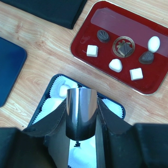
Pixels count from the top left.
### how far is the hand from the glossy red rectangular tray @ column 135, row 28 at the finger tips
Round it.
31 centimeters

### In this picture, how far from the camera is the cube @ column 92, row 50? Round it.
38 centimeters

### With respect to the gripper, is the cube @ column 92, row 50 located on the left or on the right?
right

